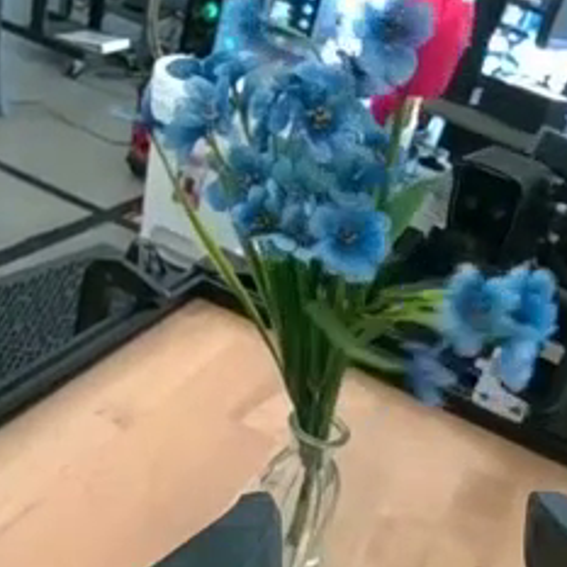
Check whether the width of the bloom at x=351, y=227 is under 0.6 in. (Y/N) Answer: N
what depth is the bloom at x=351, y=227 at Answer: 13.2 in
